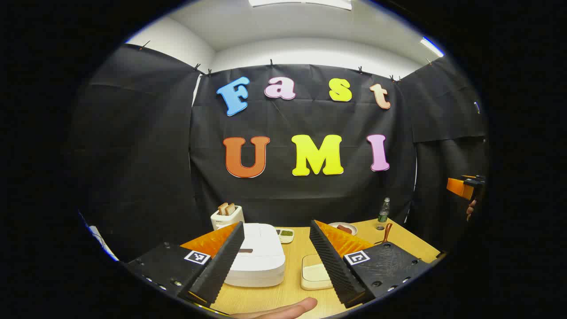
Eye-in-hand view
[request] If you measured straight from the point at <265, 262> to the rice cooker at pixel <259, 259> with a ruler, what would you get? [inches] Just the number.
[reply] 0.8
[request] From this vantage point, how far off is the rice cooker at pixel <259, 259>? [inches] Just the number.
[reply] 11.1
[request] The table at pixel <292, 266> is how far from the camera? [inches] Just the number.
[reply] 16.6
[request] For the log: distance between the table at pixel <292, 266> and the point at <212, 255>? [inches] Just the number.
[reply] 21.4
